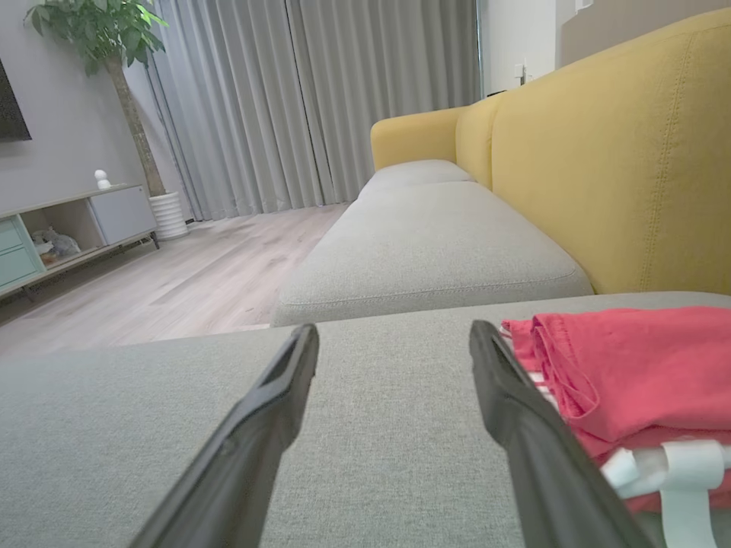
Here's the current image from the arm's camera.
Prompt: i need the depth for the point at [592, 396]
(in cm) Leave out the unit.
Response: 17.9

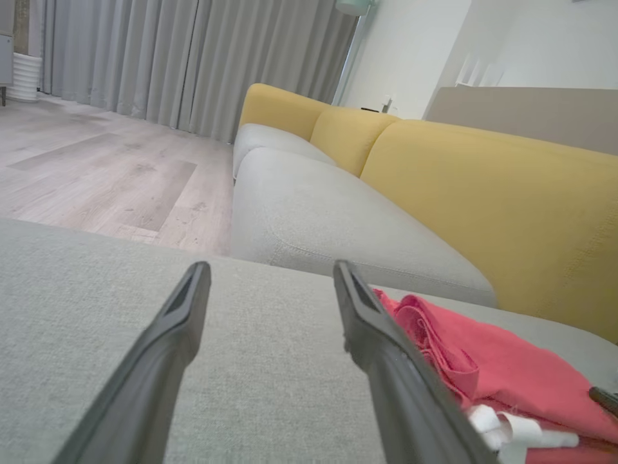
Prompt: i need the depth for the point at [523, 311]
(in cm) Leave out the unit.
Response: 73.6

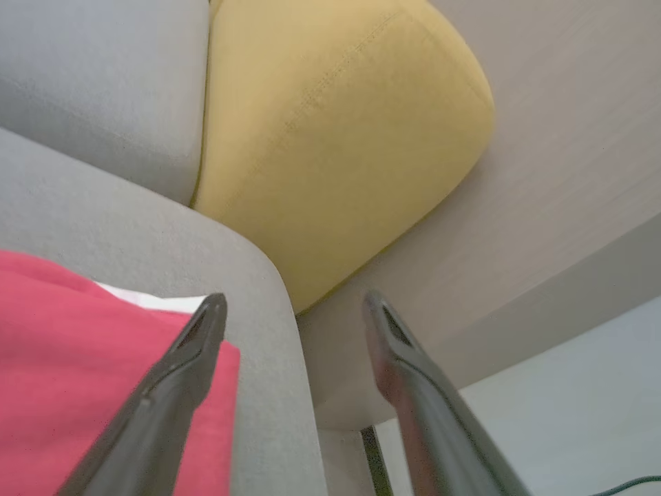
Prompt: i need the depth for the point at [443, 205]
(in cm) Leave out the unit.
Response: 59.5

